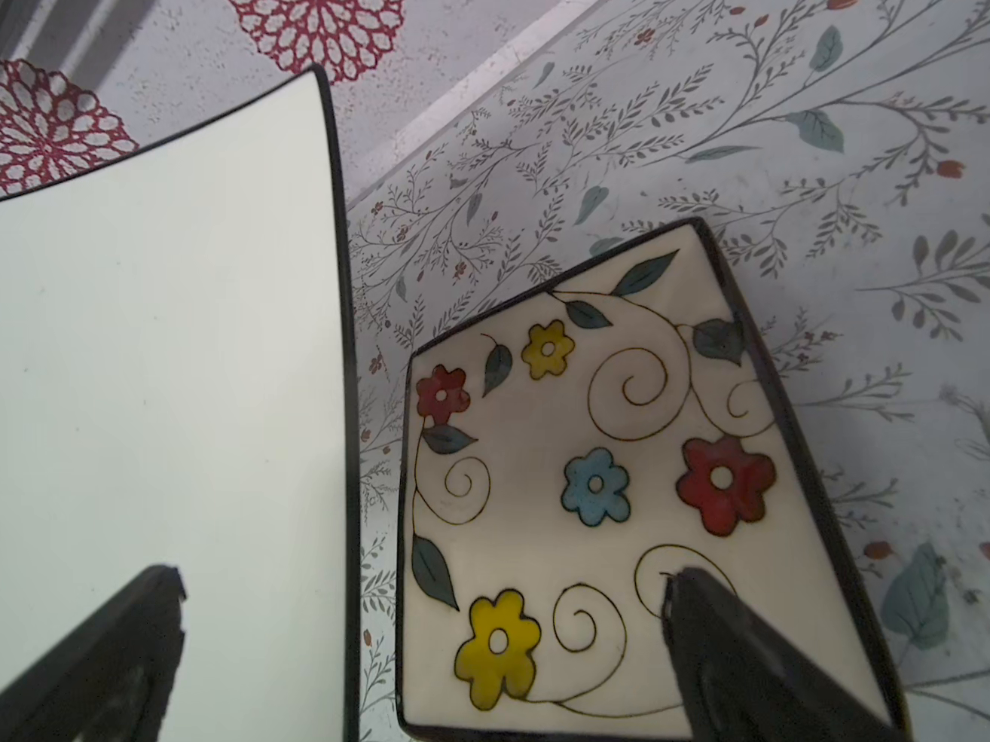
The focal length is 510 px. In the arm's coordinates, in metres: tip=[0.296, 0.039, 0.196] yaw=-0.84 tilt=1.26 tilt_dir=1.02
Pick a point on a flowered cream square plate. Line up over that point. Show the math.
Flowered cream square plate: at (606, 454)
Going straight down, the gripper lands at: (728, 674)
Error right in the picture ≈ -0.022 m
Error up in the picture ≈ 0.088 m
Picture right, in the arm's axes = (cos(yaw), sin(yaw)) = (cos(-0.84), sin(-0.84)) = (0.667, -0.745)
Picture up, in the arm's axes = (-sin(yaw), cos(yaw)) = (0.745, 0.667)
Move = error right × picture right + error up × picture up = -0.022 × (0.667, -0.745) + 0.088 × (0.745, 0.667) = (0.051, 0.075) m
Goal = tip + move = (0.296, 0.039) + (0.051, 0.075) = (0.347, 0.114) m
Length of the move = √(0.051² + 0.075²) = 0.091 m
Lined up before the move (within 0.02 m)? 0.091 ≥ 0.02, so no
